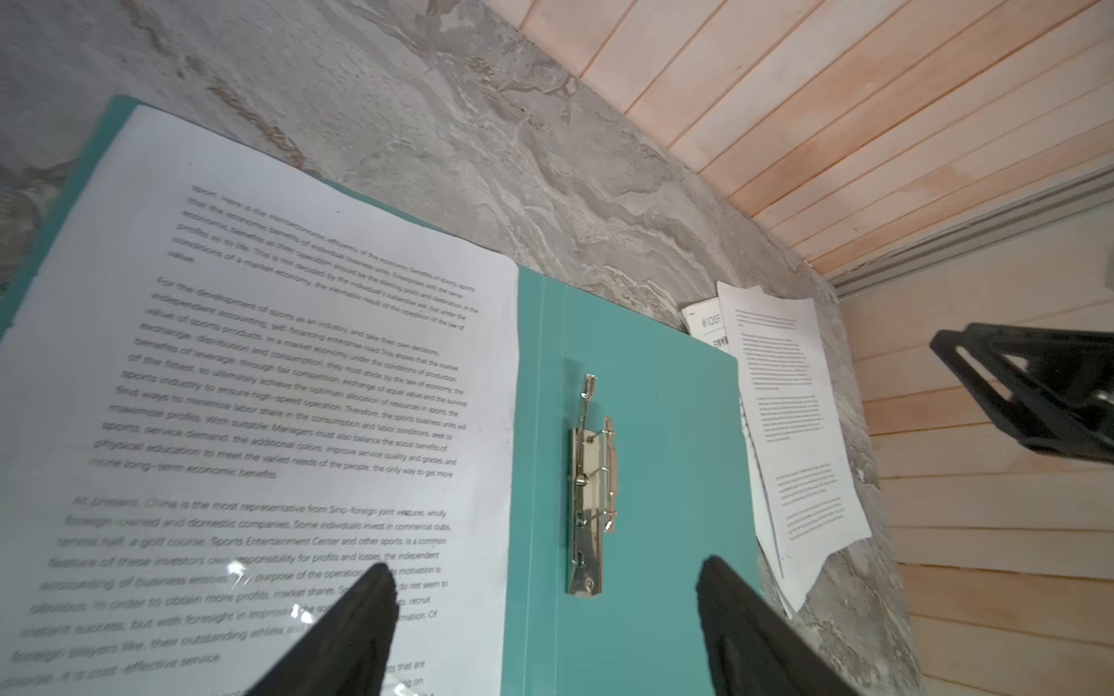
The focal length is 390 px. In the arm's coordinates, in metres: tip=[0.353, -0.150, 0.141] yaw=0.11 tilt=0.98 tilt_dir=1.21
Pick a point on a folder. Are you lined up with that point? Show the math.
Folder: at (621, 641)
Where the gripper would land if lowered vertically: (395, 551)
Offset right in the picture ≈ 0.150 m
Offset up in the picture ≈ -0.056 m
Picture right, in the arm's axes = (cos(yaw), sin(yaw)) = (cos(0.11), sin(0.11)) = (0.994, 0.110)
Picture up, in the arm's axes = (-sin(yaw), cos(yaw)) = (-0.110, 0.994)
Move = offset right * picture right + offset up * picture up = 0.150 * (0.994, 0.110) + (-0.056) * (-0.110, 0.994) = (0.155, -0.039) m
New position = tip + move = (0.353, -0.150) + (0.155, -0.039) = (0.508, -0.189) m
Distance to move = sqrt(0.155^2 + (-0.039)^2) = 0.160 m
Lined up (within 0.02 m)? 0.160 >= 0.02, so no
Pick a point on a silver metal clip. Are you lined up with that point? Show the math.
Silver metal clip: at (593, 472)
Where the gripper would land if lowered vertically: (395, 551)
Offset right in the picture ≈ 0.121 m
Offset up in the picture ≈ 0.041 m
Picture right, in the arm's axes = (cos(yaw), sin(yaw)) = (cos(0.11), sin(0.11)) = (0.994, 0.110)
Picture up, in the arm's axes = (-sin(yaw), cos(yaw)) = (-0.110, 0.994)
Move = offset right * picture right + offset up * picture up = 0.121 * (0.994, 0.110) + 0.041 * (-0.110, 0.994) = (0.116, 0.054) m
New position = tip + move = (0.353, -0.150) + (0.116, 0.054) = (0.469, -0.096) m
Distance to move = sqrt(0.116^2 + 0.054^2) = 0.128 m
Lined up (within 0.02 m)? 0.128 >= 0.02, so no
